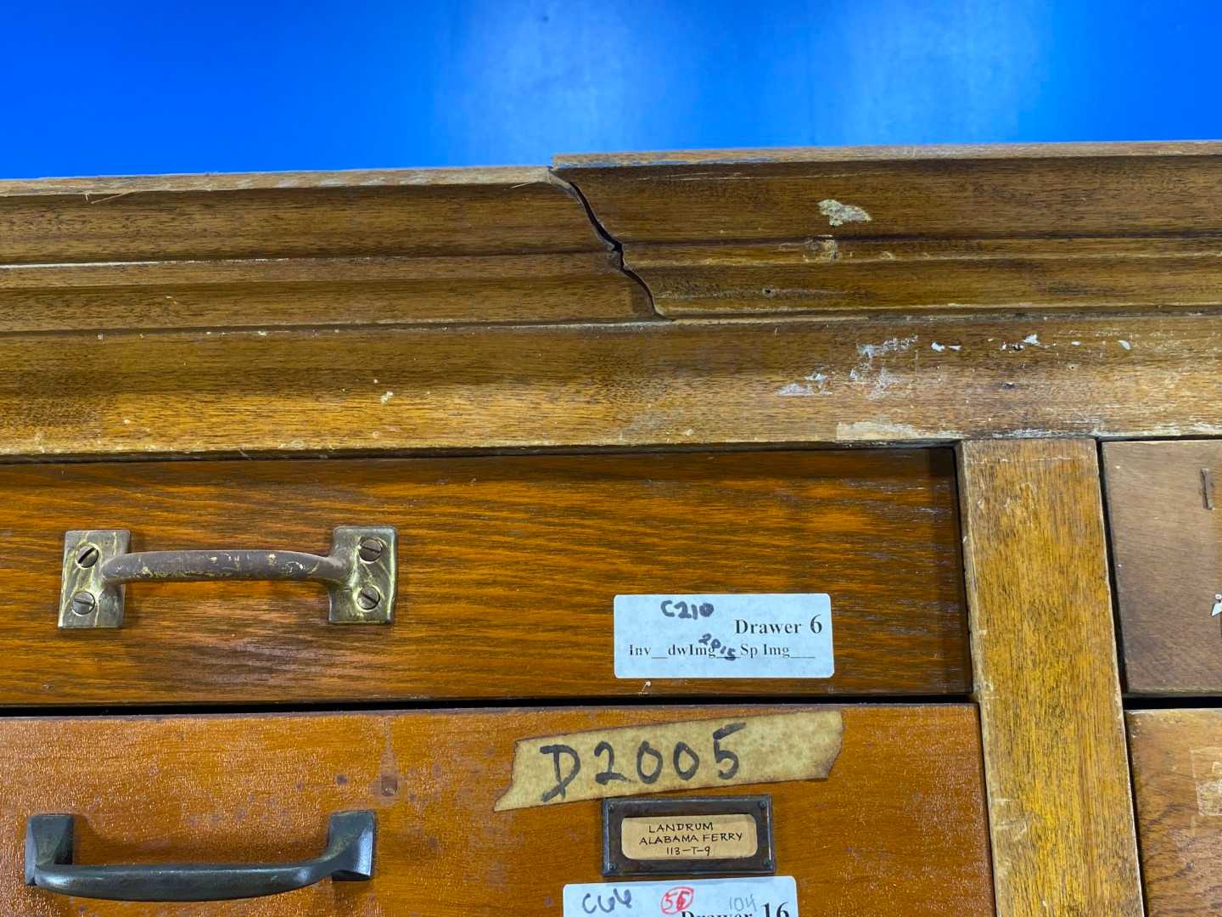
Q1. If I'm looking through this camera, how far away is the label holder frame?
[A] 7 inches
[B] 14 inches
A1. B

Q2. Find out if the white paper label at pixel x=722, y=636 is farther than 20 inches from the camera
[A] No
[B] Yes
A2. A

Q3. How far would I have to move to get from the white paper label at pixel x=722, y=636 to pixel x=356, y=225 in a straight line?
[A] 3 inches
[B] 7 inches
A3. B

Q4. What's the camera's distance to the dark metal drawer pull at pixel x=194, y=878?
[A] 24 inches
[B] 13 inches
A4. B

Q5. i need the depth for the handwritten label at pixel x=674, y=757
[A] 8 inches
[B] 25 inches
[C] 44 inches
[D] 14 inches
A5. D

